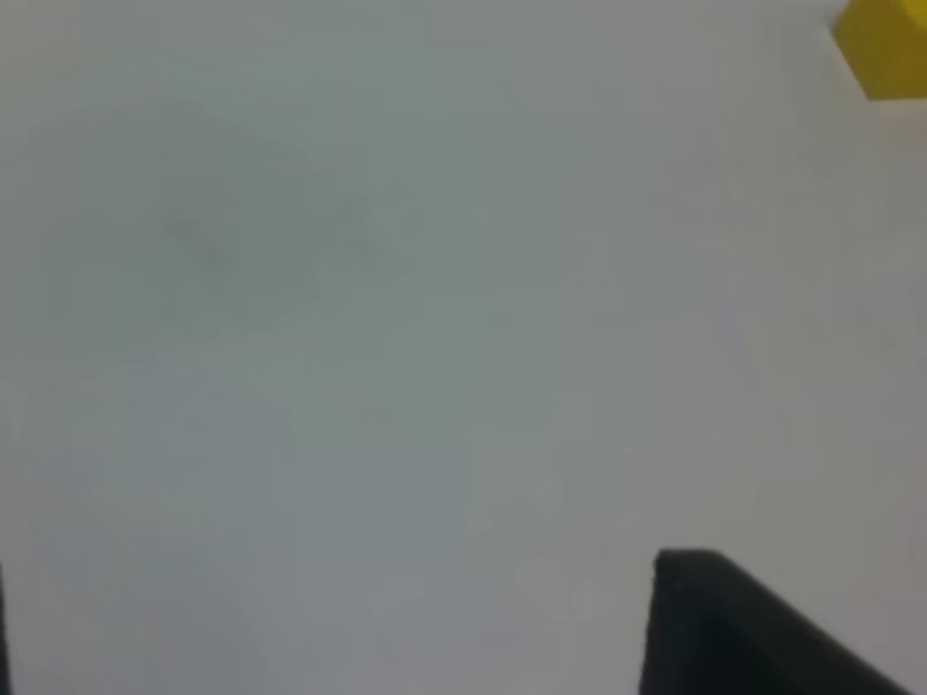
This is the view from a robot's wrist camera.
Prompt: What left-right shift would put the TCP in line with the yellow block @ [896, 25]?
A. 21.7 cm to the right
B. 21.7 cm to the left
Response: A

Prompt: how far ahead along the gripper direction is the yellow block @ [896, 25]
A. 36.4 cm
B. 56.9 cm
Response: A

